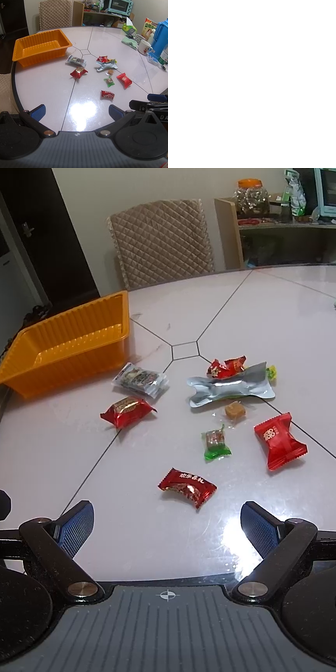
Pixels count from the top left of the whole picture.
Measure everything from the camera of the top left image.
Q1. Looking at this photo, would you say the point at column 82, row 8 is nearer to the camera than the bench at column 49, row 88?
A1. Nope.

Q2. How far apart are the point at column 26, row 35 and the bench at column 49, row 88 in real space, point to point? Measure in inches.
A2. I get 98.3 inches.

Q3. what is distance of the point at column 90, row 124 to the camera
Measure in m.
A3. The depth is 0.287 meters.

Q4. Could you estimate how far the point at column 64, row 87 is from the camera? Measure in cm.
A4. Around 35.3 centimeters.

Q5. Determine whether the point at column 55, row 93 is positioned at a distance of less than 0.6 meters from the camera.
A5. Yep.

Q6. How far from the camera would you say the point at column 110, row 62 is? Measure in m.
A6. The point at column 110, row 62 sits about 0.427 meters away.

